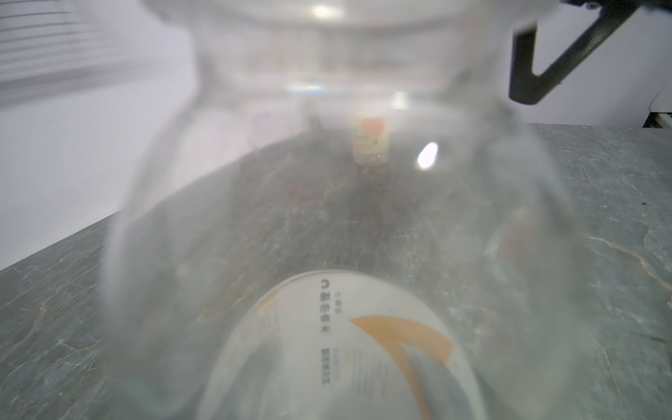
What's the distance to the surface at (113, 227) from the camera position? About 13.0 in.
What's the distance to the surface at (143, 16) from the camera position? About 15.6 in.
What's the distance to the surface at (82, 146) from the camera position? About 14.3 in.
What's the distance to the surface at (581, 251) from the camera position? About 8.1 in.
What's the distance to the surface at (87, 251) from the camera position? About 11.9 in.
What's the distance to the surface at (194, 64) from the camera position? About 18.5 in.
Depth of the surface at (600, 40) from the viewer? About 3.9 in.
